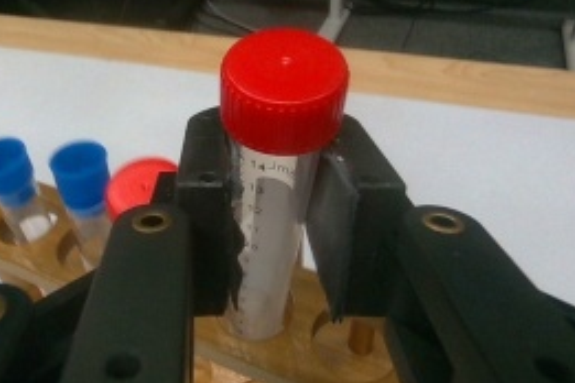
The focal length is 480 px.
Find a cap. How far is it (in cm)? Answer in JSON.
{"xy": [78, 161], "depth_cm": 13.8}
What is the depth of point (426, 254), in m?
0.062
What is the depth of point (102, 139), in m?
0.346
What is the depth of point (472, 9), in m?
1.720
